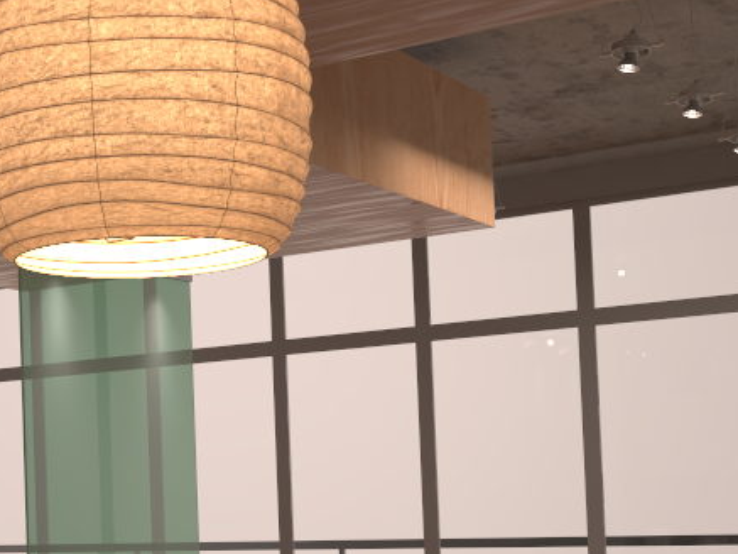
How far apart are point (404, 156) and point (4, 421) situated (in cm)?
576

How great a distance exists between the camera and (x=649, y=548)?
8536 millimetres

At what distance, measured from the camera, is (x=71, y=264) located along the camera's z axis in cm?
188

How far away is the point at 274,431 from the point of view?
9.69 metres

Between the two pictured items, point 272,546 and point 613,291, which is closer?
point 613,291

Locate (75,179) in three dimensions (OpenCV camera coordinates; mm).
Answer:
(-309, -103, 1567)

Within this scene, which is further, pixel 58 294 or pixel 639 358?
pixel 639 358

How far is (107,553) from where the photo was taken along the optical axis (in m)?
6.53

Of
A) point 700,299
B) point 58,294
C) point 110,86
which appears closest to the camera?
point 110,86

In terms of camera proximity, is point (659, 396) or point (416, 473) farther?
point (416, 473)

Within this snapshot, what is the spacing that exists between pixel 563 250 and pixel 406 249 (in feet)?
3.29

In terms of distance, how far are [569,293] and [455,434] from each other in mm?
1084

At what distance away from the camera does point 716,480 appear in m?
8.42

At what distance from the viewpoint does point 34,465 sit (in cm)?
615

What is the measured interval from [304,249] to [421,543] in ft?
9.32

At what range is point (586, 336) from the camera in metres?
8.84

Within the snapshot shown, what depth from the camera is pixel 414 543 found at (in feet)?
30.1

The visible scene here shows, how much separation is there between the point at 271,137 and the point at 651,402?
23.8 feet

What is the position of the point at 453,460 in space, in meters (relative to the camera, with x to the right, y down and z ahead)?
(0.51, 1.11, 9.11)

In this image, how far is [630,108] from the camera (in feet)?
26.3

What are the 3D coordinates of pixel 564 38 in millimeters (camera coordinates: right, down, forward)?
(822, -1010, 6711)

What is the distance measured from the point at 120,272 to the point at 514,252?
7297mm

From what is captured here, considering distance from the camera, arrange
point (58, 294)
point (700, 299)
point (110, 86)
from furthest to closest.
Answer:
point (700, 299) → point (58, 294) → point (110, 86)
